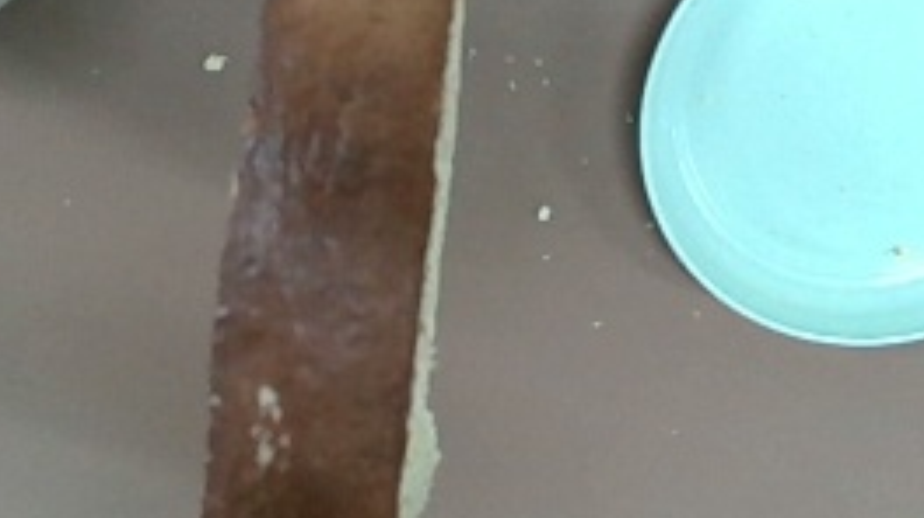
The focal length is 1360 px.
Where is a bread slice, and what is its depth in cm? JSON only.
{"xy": [316, 442], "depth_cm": 12.2}
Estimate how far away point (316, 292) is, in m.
0.120
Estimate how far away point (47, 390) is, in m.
0.604
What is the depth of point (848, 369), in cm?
59.7
